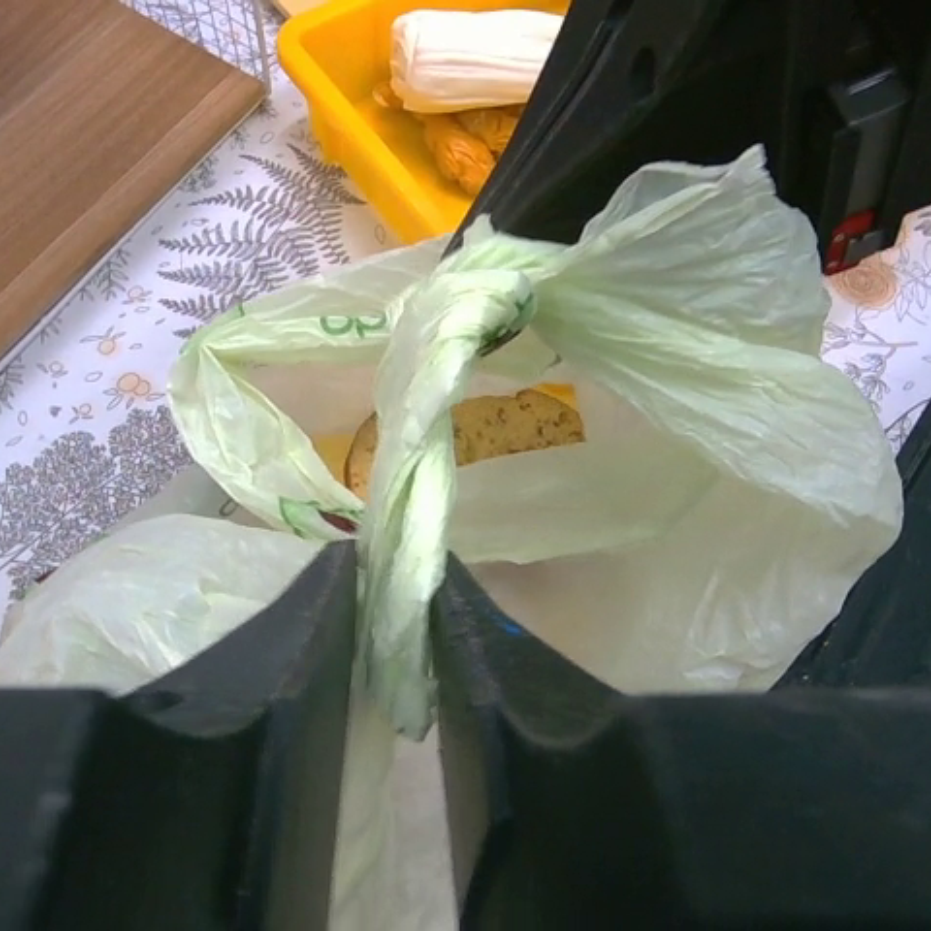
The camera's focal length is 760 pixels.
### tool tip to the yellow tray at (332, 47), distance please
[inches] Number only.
13.8

